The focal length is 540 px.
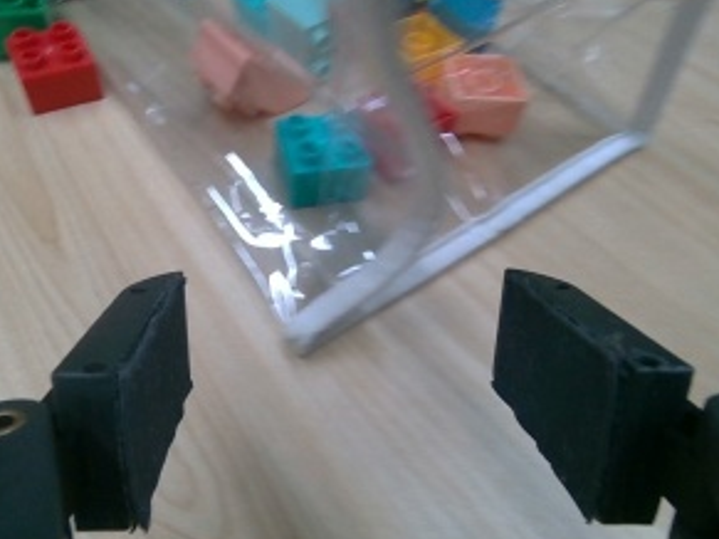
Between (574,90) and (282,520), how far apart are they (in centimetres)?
25.1

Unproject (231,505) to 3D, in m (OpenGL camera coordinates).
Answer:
(-0.036, -0.066, -0.146)

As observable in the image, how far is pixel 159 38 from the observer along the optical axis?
26.3 cm

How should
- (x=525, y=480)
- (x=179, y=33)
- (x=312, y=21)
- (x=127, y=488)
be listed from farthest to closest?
(x=179, y=33) → (x=312, y=21) → (x=525, y=480) → (x=127, y=488)

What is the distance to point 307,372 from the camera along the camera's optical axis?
17.3 centimetres

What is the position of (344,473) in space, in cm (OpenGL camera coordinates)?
(-0.5, -5.9, -15.7)

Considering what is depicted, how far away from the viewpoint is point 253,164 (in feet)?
0.726

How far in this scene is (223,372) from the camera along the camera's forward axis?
16.8cm

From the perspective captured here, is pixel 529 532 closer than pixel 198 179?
Yes

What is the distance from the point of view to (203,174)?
21.4 centimetres

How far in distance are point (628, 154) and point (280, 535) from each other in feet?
0.743

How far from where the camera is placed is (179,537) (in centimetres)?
13.9

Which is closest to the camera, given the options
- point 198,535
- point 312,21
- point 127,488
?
point 127,488

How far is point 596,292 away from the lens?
21.2cm

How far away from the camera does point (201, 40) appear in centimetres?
21.8

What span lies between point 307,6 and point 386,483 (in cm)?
19.9

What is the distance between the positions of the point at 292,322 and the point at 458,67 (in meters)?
0.142

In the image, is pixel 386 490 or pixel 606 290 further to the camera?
pixel 606 290

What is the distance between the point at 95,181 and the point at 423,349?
14.2 cm

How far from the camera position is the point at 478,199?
22.9 centimetres

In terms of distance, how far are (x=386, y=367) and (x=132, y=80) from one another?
0.583ft

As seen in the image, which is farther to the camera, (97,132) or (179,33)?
(179,33)

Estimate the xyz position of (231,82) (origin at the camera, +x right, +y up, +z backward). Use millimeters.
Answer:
(-52, 75, -211)
